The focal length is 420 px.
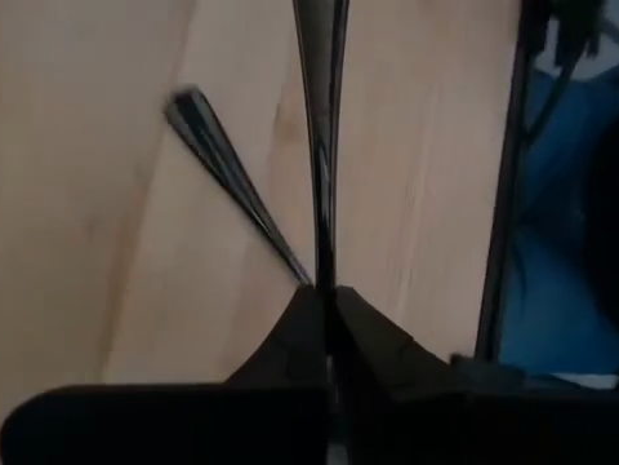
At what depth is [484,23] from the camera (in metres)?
0.281

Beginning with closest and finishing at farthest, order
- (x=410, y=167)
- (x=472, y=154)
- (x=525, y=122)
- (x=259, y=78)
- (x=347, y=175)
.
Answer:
(x=259, y=78) < (x=347, y=175) < (x=410, y=167) < (x=472, y=154) < (x=525, y=122)

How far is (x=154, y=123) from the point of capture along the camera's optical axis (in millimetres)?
178

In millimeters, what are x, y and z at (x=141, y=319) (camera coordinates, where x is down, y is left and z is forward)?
(37, 71, 172)

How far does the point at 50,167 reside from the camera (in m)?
0.159

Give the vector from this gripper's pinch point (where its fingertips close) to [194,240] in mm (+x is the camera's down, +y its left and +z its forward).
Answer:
(-16, 58, 75)

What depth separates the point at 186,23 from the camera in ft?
0.611

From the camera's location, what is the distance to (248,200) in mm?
194

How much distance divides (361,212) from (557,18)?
22.8cm

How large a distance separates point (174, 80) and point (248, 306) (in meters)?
0.107

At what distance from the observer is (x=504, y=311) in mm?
278

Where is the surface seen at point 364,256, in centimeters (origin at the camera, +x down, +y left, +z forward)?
(1.3, -2.9, 22.8)

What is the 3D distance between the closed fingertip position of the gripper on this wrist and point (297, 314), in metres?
0.026

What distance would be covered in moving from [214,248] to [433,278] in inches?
5.29

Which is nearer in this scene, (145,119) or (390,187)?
(145,119)

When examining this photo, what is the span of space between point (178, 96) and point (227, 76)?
0.026m

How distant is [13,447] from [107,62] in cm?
17.2

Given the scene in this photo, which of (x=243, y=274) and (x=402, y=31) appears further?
(x=402, y=31)

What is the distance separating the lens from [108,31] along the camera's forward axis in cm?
17.1

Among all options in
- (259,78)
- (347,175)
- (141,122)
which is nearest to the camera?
(141,122)

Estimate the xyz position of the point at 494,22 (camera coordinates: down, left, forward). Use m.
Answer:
(-0.142, -0.125, 0.286)

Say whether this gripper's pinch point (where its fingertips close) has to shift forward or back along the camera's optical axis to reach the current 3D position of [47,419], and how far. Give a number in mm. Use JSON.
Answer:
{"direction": "back", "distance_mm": 75}

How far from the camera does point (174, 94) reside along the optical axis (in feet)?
0.599

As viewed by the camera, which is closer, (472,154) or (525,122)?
(472,154)

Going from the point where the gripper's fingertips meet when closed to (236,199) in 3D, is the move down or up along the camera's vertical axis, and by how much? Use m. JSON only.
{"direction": "up", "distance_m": 0.035}

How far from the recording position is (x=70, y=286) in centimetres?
16.0

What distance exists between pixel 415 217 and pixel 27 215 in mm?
193
